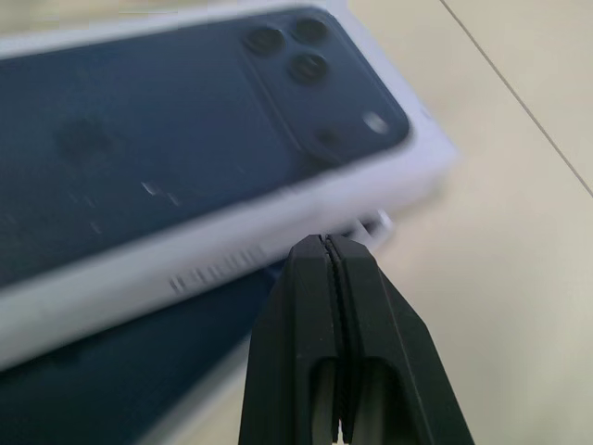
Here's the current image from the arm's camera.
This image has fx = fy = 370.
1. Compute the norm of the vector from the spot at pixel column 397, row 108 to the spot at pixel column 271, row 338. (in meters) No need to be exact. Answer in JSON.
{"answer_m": 0.11}
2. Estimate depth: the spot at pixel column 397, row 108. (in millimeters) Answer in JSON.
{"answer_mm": 141}
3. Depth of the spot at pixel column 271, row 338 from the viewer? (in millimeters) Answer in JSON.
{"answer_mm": 63}
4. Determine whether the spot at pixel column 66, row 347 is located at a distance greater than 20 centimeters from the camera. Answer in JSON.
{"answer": false}
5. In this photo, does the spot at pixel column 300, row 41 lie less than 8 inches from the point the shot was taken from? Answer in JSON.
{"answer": true}
